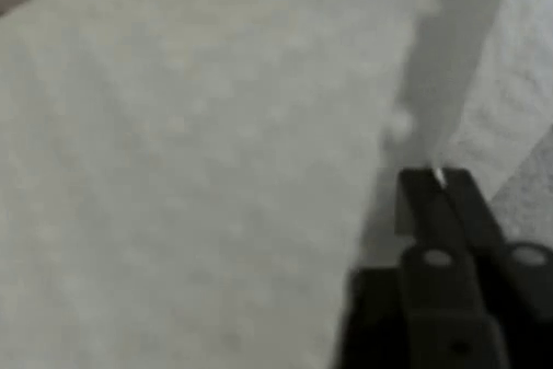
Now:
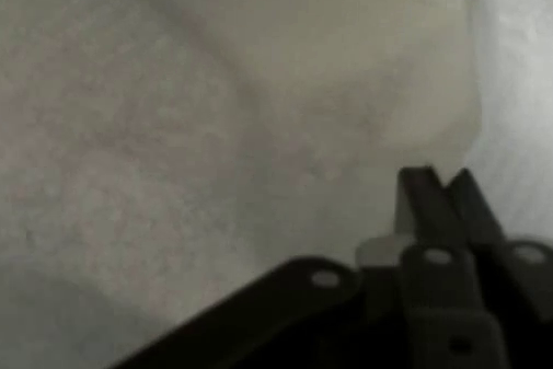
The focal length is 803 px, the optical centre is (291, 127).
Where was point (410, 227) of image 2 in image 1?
on the gripper
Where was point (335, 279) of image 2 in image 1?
on the gripper
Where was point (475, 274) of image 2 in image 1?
on the gripper
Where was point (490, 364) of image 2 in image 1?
on the gripper
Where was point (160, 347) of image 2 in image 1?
on the gripper
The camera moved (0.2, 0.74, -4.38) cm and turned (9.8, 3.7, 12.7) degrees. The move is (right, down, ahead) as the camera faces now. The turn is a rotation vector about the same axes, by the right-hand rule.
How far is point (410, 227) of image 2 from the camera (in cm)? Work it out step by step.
Match in image 1: it moves with the camera, so can't triangulate
Depth ~ 14.9 cm
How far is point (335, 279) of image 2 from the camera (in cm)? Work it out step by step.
Match in image 1: it moves with the camera, so can't triangulate
Depth ~ 11.9 cm
